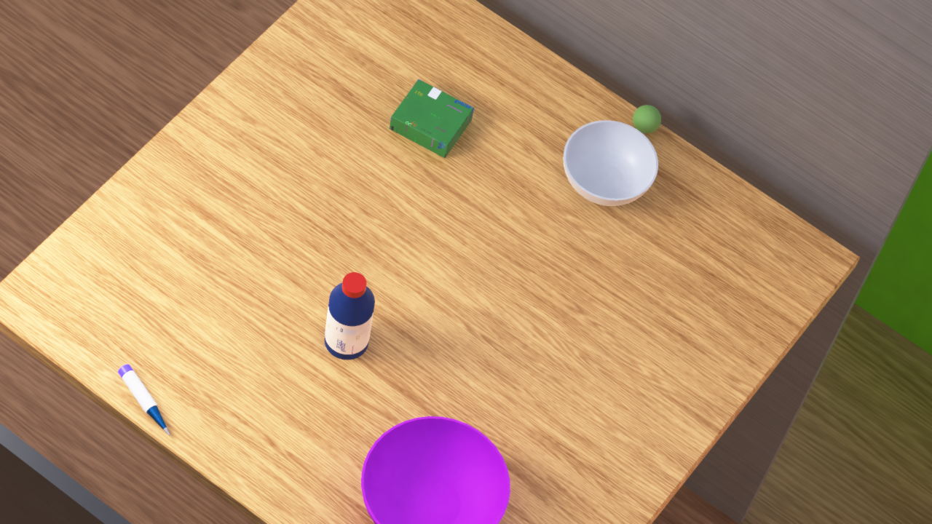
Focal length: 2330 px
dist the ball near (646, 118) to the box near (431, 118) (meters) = 0.30
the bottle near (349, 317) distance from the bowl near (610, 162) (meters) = 0.50
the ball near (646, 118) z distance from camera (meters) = 3.22
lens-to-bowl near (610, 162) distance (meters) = 3.22
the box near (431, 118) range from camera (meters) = 3.19
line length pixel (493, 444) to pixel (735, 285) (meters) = 0.45
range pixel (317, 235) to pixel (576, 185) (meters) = 0.35
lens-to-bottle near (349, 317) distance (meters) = 2.93
